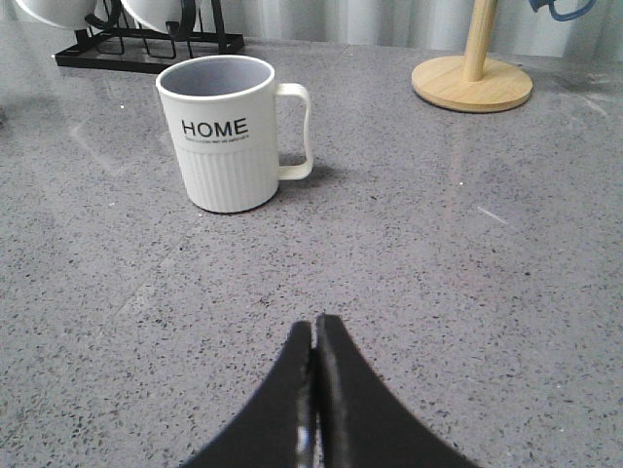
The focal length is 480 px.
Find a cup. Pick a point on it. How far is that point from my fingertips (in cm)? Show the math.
Where the fingertips would meet: pixel (318, 353), depth ~ 11.7 cm
Cup: pixel (217, 97), depth ~ 28.8 cm
Forward = object depth - fingertip depth = 28.8 - 11.7 = 17.1 cm
Right of the fingertips ~ -6.0 cm
Down from the fingertips ~ -10.8 cm
Straight-line distance = sqrt(forward**2 + right**2 + down**2) = sqrt(17.1**2 + (-6.0)**2 + (-10.8)**2) = 21.1 cm
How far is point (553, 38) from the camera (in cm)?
58.7
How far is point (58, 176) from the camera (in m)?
0.416
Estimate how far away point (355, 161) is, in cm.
41.4
